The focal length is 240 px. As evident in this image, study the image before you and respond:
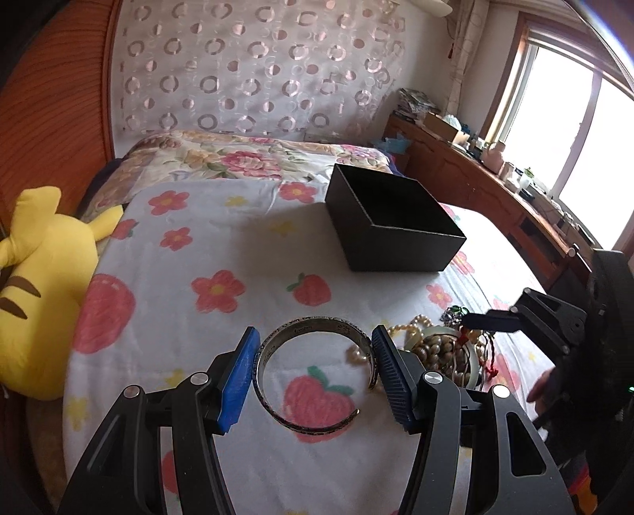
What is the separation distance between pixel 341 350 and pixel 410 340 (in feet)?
0.19

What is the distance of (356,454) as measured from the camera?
0.12 metres

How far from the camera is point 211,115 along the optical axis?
1513 mm

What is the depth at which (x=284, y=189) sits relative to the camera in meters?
0.32

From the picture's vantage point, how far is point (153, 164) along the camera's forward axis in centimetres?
73.2

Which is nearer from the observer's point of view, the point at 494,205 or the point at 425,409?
the point at 425,409

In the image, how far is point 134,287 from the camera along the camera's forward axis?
16.7cm

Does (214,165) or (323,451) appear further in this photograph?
(214,165)

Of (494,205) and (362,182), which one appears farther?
(494,205)

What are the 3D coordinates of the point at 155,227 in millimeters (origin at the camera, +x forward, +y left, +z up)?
(219, 174, 45)

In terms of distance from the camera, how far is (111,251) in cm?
18.2

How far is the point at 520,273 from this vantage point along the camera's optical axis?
0.34 meters

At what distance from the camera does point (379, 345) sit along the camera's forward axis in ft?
0.32

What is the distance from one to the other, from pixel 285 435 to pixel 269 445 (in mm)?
13

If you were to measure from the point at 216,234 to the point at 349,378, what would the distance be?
182mm

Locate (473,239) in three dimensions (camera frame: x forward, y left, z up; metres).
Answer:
(0.365, -0.277, 0.052)

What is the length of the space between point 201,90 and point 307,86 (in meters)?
0.84
